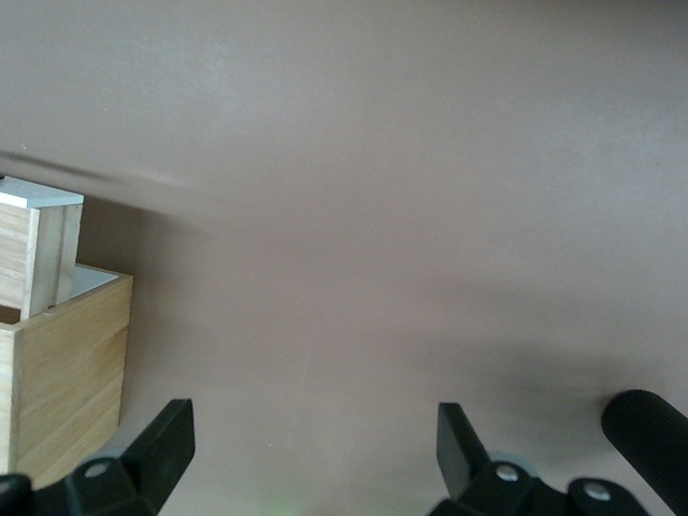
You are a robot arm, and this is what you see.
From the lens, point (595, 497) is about 9.3 cm away.
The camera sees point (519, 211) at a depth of 54.6 cm.
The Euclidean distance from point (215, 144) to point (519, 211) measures 40.8 cm.
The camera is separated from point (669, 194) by 53.3 cm.
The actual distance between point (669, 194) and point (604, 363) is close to 24.6 cm.
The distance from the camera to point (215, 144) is 54.2 cm.
